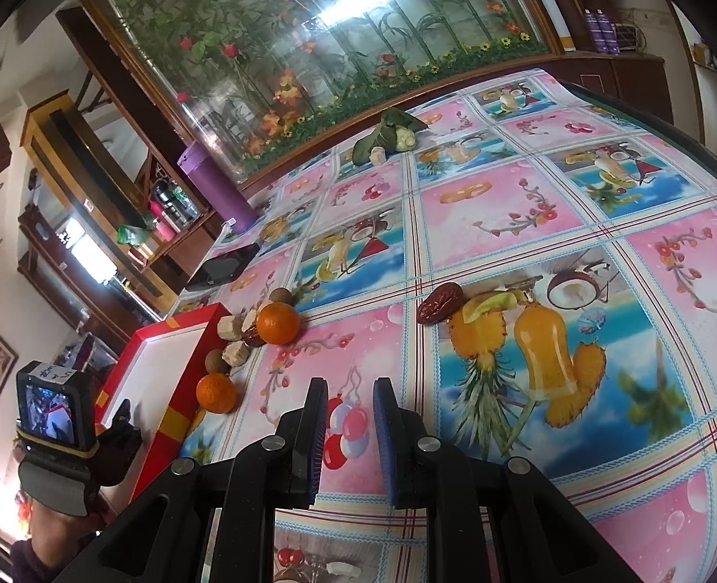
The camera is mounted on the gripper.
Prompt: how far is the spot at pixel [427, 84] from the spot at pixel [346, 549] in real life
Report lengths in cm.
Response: 141.5

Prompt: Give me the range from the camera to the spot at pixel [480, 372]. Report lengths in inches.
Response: 5.4

